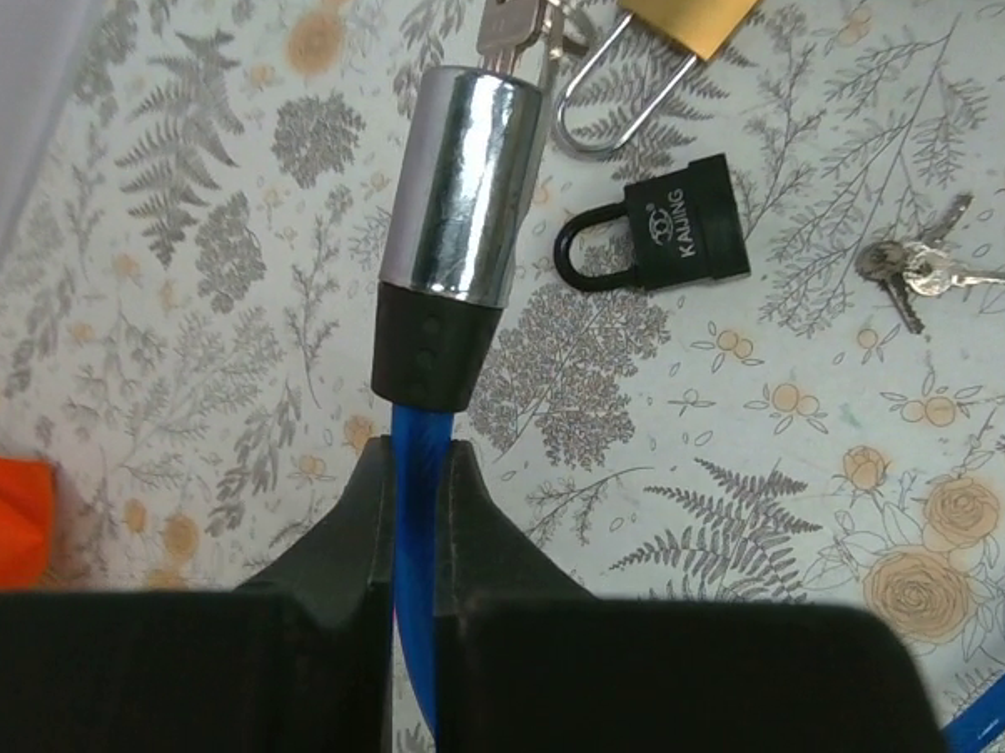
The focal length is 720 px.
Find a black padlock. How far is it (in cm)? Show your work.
Position in the image: (676, 209)
Edges: (554, 255), (736, 213)
Size in pixels = √((736 - 554)² + (255 - 213)²) = 187 px
Real size ≈ 8.7 cm
Distance = focal length · real size / size in pixels = 720 · 8.7 / 187 = 33.5 cm
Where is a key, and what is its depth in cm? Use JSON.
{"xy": [883, 259], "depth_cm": 31.7}
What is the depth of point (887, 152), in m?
0.321
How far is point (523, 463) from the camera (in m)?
0.374
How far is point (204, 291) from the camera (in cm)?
45.5
